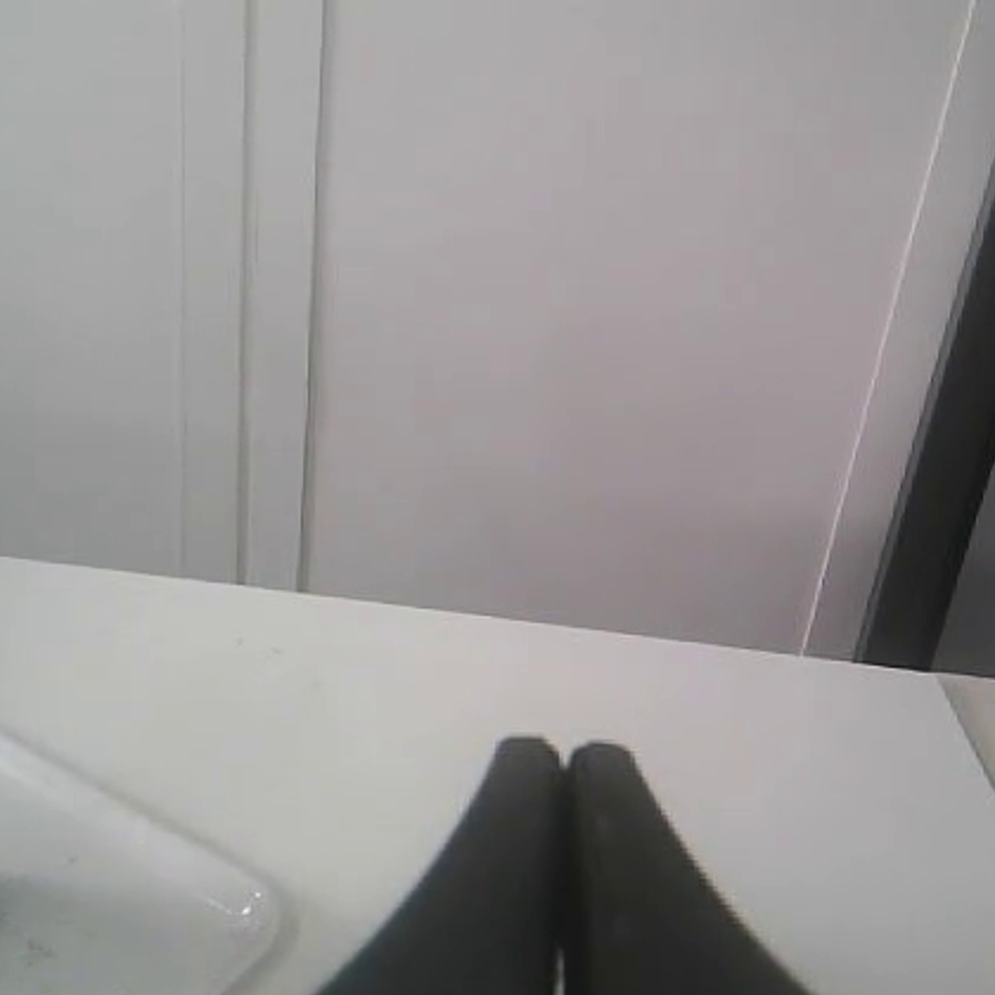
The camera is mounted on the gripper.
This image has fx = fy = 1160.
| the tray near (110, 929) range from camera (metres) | 0.49 |
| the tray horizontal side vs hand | left |
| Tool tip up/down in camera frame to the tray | down |
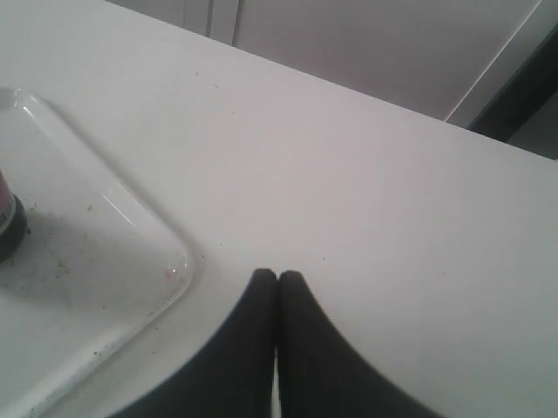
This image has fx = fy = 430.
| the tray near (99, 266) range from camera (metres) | 0.33 |
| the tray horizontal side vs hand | left |
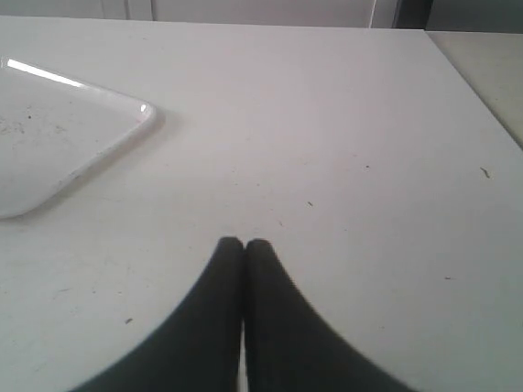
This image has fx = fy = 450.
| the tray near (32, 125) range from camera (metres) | 0.45 |
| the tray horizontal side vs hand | left |
